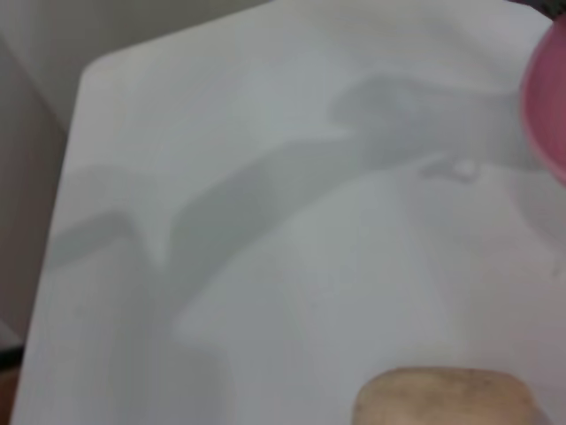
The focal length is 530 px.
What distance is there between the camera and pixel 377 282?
0.28 m

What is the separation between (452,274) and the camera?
0.28 metres

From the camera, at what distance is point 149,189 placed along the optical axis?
379mm

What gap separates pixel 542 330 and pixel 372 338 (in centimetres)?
7.6

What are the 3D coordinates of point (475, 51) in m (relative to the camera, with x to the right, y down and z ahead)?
(0.139, -0.121, 0.404)

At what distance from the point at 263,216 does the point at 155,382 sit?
0.12 m

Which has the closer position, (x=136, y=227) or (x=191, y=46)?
(x=136, y=227)

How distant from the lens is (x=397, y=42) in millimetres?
438

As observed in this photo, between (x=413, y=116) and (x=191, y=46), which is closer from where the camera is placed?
(x=413, y=116)

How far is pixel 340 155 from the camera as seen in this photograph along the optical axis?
0.36m

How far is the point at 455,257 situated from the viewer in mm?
281

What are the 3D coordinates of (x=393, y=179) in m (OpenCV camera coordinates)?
(0.065, -0.021, 0.331)

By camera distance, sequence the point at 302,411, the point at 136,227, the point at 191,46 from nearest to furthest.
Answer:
the point at 302,411
the point at 136,227
the point at 191,46

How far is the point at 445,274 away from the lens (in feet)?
0.90

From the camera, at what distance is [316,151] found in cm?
36.6

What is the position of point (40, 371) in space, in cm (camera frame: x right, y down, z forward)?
(-13.5, 8.5, 29.3)

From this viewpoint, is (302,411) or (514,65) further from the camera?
(514,65)

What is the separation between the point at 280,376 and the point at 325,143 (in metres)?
0.17

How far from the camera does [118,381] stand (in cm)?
27.8

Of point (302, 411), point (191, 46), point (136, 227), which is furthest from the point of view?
point (191, 46)

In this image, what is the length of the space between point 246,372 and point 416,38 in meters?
0.30

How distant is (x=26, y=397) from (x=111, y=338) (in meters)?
0.05

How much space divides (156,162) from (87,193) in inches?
2.11
